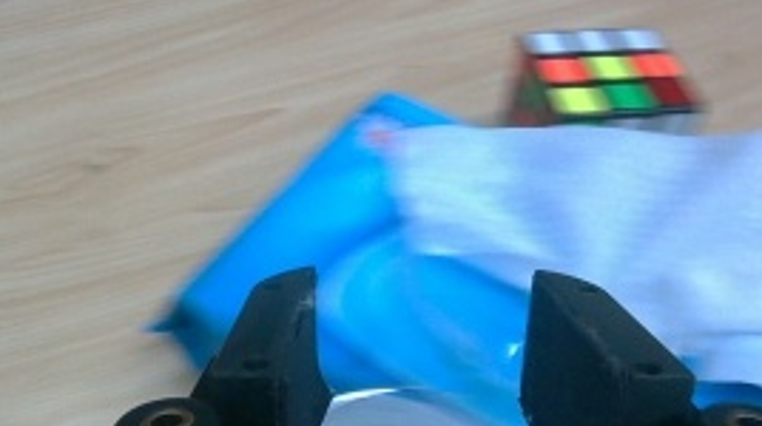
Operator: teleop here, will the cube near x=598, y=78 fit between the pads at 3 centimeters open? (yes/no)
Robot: no
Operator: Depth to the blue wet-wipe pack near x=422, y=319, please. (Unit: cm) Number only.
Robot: 22.8
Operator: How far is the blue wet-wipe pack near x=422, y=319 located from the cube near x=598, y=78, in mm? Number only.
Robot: 117
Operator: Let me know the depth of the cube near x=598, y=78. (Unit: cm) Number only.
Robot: 23.9
